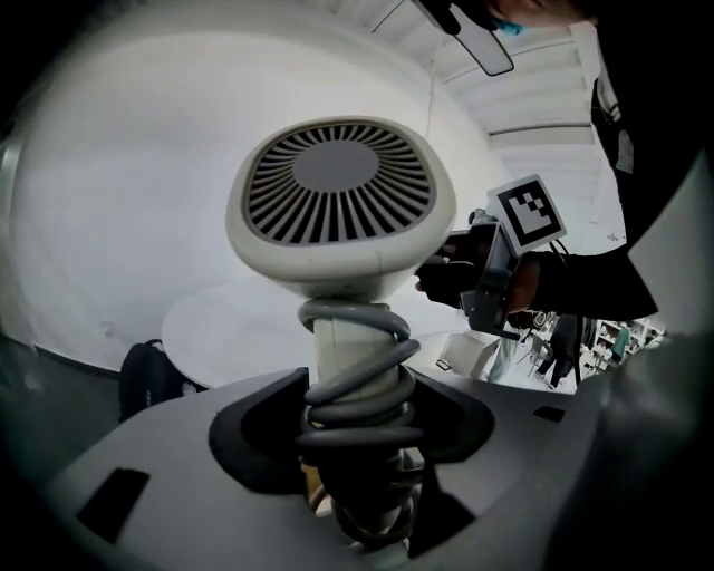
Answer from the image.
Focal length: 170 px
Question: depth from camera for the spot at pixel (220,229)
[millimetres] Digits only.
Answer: 533

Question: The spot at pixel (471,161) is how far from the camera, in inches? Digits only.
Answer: 41.2

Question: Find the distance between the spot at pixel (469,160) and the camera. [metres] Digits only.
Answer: 1.034

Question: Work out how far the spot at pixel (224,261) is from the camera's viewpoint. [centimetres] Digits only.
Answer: 57.8

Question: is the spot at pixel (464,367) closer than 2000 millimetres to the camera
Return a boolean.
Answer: True

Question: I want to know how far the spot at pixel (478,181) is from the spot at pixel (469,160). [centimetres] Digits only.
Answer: 22.4

